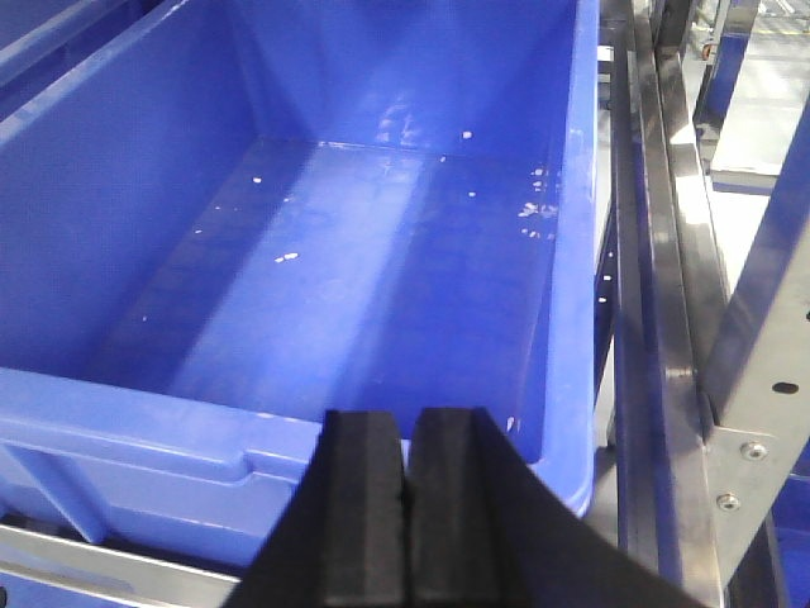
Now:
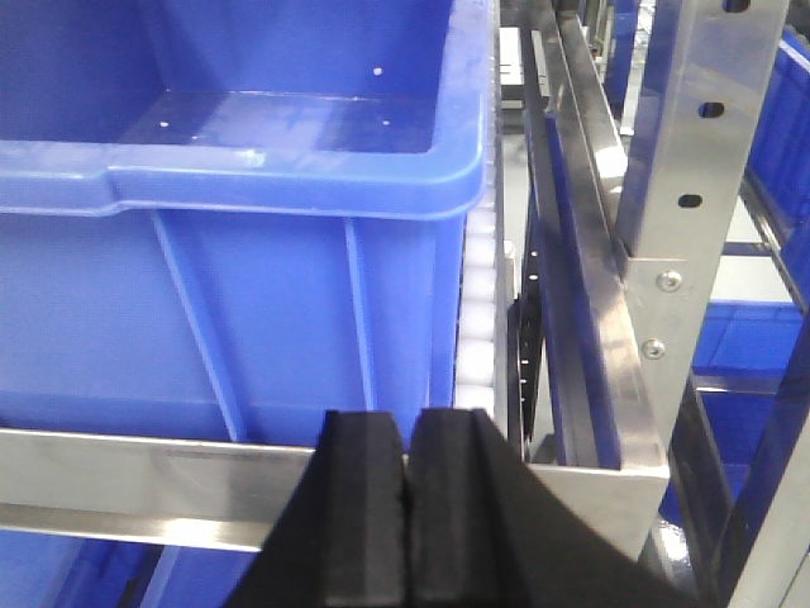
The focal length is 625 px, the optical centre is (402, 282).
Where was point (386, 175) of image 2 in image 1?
hidden
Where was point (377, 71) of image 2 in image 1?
[466, 134]
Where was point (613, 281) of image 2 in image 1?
[695, 441]
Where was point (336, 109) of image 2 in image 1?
[422, 173]
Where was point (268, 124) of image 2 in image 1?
[356, 187]
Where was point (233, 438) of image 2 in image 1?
hidden
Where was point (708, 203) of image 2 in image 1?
[803, 392]
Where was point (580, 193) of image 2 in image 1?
[669, 317]
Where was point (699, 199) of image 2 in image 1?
[795, 388]
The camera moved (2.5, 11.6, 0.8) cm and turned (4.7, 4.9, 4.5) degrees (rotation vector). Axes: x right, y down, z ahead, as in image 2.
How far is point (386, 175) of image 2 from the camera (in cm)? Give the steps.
Match in image 1: hidden, so can't triangulate
Depth ≈ 18.9 cm
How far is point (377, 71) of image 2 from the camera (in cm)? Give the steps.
Match in image 1: (466, 134)
Lens distortion: small
With the camera's turn undone = (466, 134) rotated by (-4.7, -4.9, -4.5) degrees = (402, 185)
Shift in y = 185 - 71 = 114 px
Pixels from centre = 185 - 282 = -97 px
Depth = (focal length · move down - pixels from centre · move ahead) / shift = (625 · 11.6 - (-97) · 0.8) / 114 = (7250 - (-77.6)) / 114 = 7327.6 / 114 = 64.3 cm
